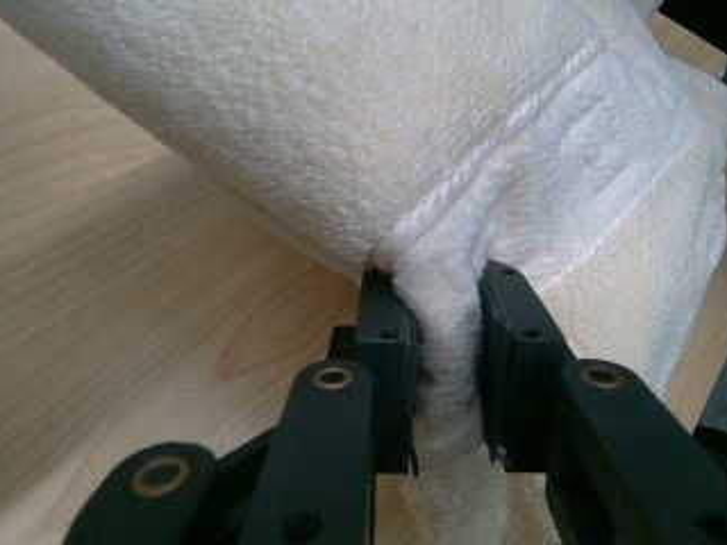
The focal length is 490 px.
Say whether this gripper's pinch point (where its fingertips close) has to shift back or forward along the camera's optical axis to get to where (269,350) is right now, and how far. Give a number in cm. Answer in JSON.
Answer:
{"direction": "forward", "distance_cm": 5.1}

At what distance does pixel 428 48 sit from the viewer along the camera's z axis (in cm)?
10.3

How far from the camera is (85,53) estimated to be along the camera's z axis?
0.274ft

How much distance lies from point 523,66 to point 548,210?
0.033 metres

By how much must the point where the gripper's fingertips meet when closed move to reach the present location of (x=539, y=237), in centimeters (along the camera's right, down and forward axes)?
(2.6, -1.6, 0.0)

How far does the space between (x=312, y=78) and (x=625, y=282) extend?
8.5cm

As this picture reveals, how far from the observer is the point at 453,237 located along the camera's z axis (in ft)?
0.311

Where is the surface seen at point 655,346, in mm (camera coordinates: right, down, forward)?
(70, 18, 114)

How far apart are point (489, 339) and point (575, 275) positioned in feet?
0.138

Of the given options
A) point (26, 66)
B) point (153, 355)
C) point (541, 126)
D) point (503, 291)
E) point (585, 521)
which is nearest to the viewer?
point (585, 521)

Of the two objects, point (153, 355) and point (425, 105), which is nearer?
point (425, 105)

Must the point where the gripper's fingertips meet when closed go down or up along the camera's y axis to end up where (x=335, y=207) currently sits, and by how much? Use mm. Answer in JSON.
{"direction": "up", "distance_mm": 20}

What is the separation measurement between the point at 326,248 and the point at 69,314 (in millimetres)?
103

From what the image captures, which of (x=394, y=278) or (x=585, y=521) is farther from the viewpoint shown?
(x=394, y=278)

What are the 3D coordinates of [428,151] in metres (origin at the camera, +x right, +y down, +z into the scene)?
(0.013, -0.024, 0.096)

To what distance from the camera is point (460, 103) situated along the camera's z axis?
0.330ft

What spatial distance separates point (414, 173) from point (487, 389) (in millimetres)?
43

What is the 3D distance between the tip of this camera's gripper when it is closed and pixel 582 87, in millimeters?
68

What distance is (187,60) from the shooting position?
3.22 inches

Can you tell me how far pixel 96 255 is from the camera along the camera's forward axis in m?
0.172

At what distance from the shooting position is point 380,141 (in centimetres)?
9.4

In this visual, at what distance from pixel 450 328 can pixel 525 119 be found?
0.173 ft

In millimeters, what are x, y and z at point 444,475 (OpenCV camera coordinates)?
(15, 37, 90)

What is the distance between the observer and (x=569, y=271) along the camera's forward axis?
4.50 inches

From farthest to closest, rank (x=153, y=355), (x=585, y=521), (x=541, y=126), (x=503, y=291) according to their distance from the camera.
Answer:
(x=153, y=355), (x=541, y=126), (x=503, y=291), (x=585, y=521)

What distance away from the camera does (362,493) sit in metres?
0.050

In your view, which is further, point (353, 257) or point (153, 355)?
point (153, 355)
